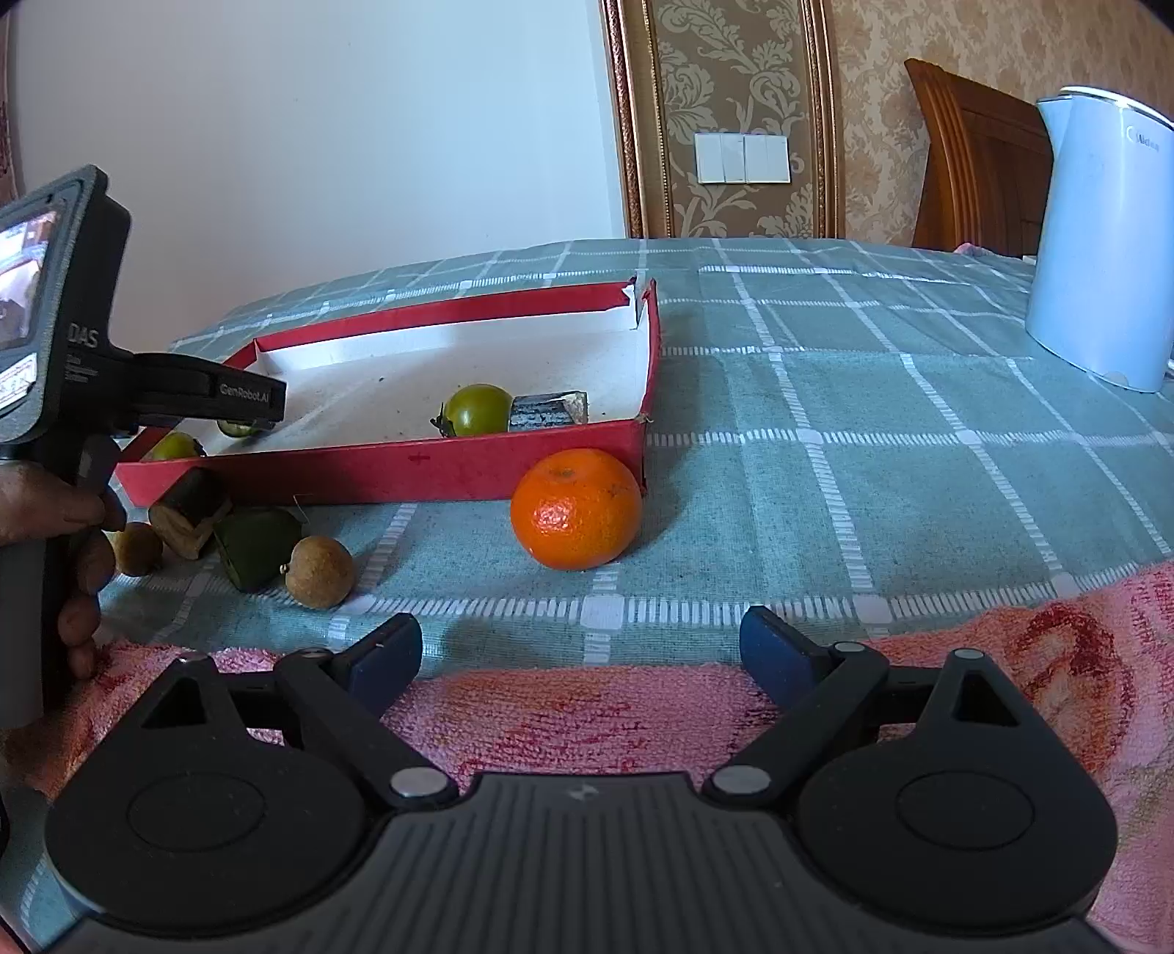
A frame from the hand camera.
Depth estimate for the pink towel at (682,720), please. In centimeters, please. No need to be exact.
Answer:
12 centimeters
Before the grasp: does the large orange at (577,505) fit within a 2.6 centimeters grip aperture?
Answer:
no
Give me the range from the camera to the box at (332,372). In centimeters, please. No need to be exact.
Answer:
38 centimeters
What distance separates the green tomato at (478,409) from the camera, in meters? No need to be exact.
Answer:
0.24 meters
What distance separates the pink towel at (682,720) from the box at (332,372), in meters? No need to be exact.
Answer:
0.36 meters
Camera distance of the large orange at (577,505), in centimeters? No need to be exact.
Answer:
18 centimeters
